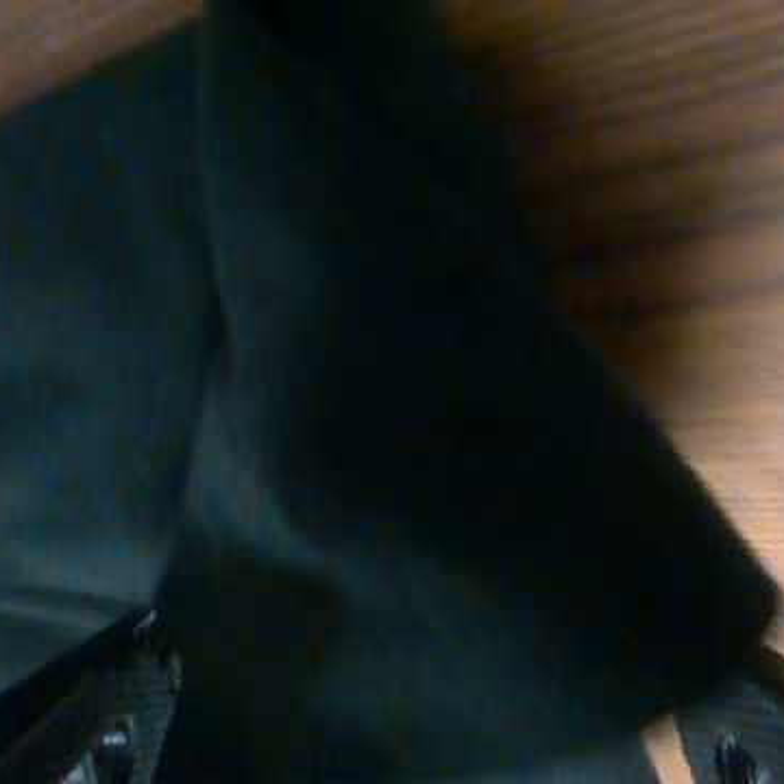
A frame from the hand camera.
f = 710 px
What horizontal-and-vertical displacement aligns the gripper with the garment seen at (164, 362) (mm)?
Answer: 55 millimetres to the left; 14 millimetres up
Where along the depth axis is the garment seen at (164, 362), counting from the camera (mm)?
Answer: approx. 149 millimetres
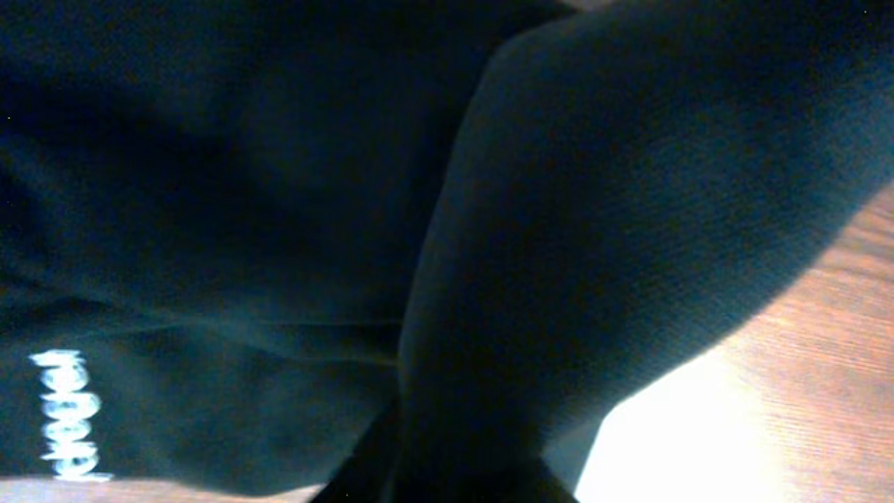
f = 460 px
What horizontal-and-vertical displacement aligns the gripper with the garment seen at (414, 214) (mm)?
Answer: 10 millimetres to the left; 21 millimetres up
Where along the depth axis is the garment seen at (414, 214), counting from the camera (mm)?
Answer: approx. 145 millimetres
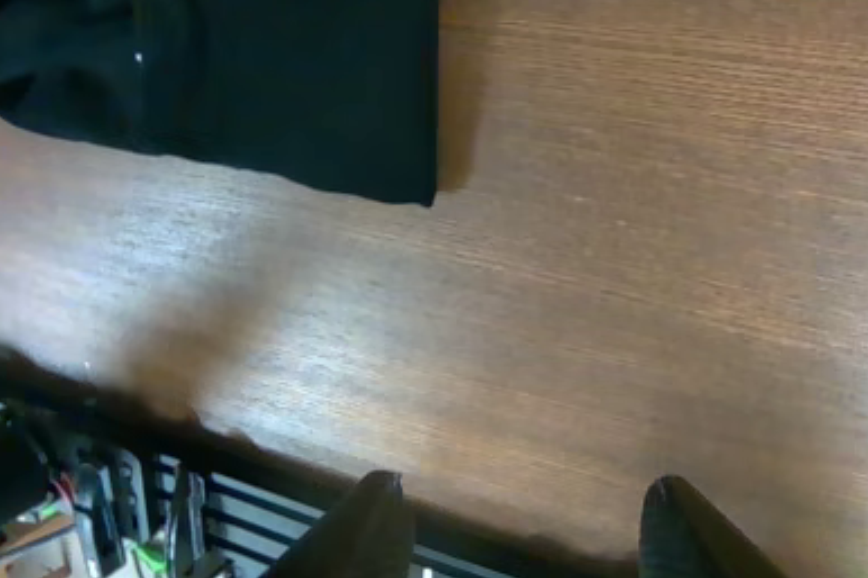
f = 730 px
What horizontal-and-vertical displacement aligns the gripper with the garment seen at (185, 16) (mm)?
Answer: 148 millimetres to the left; 30 millimetres up
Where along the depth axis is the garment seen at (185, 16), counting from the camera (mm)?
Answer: approx. 315 millimetres
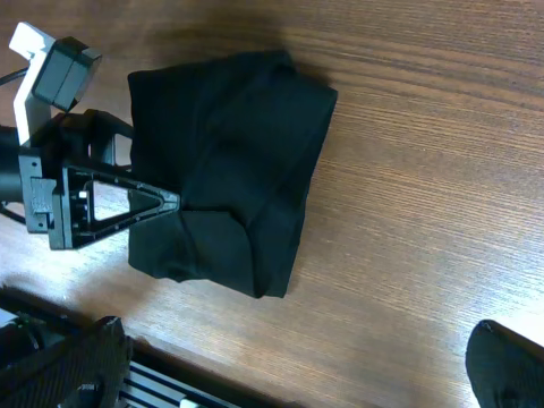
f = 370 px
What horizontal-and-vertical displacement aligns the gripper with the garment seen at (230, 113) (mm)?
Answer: 55 millimetres to the left; 14 millimetres up
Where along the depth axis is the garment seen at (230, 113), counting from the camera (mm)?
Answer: approx. 293 millimetres
